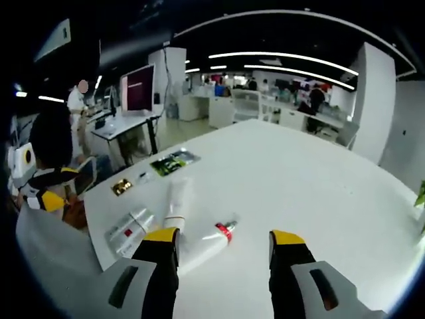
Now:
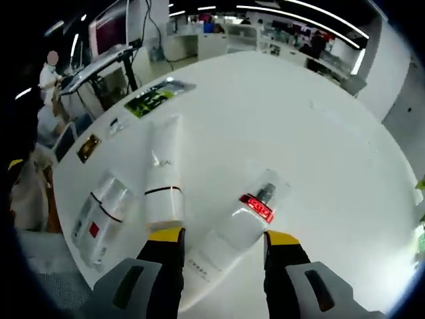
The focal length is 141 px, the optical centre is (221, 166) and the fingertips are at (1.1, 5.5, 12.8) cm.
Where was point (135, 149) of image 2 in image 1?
[159, 197]
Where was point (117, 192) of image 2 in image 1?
[147, 216]
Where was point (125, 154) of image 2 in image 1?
[151, 198]
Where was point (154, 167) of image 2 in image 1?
[171, 211]
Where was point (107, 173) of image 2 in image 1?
[141, 205]
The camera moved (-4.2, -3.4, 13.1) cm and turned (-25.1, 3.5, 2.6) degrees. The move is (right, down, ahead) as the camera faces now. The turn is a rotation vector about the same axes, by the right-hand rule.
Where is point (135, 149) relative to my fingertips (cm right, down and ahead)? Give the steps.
Match in image 1: (159, 197)
Lens distortion: too large to triangulate
Depth by eye ≈ 19.4 cm
Right of the camera ≈ -13.6 cm
Down from the camera ≈ -2.6 cm
Offset = (right, down, depth) - fingertips = (-13.6, -2.6, 19.4) - (1.1, 5.5, 12.8) = (-14.7, -8.1, 6.6) cm
Would closing now pinch that exact spot? no
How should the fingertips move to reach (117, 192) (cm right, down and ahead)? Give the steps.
Match in image 1: (147, 216)
Lens distortion: too large to triangulate
Depth by eye ≈ 13.3 cm
Right of the camera ≈ -12.3 cm
Down from the camera ≈ 3.1 cm
Offset = (right, down, depth) - fingertips = (-12.3, 3.1, 13.3) - (1.1, 5.5, 12.8) = (-13.4, -2.4, 0.5) cm
Would closing now pinch that exact spot? no
